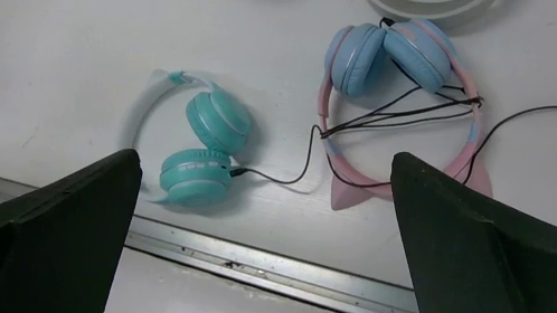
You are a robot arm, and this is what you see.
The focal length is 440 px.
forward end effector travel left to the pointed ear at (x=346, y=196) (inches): 6.4
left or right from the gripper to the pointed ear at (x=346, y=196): right
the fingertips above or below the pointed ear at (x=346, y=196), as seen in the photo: above
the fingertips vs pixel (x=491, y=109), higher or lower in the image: lower
